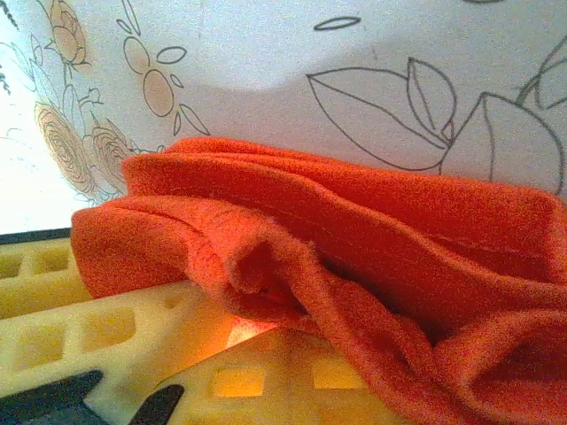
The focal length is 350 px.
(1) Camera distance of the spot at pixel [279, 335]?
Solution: 7.9 cm
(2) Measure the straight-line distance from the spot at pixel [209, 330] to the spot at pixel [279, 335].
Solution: 1.6 cm
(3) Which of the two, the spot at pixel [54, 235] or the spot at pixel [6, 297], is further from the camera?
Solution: The spot at pixel [54, 235]
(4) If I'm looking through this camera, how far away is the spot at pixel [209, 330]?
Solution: 7.6 cm
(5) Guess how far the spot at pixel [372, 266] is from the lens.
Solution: 5.9 cm
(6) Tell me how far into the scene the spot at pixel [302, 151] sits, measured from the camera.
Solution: 6.8 cm
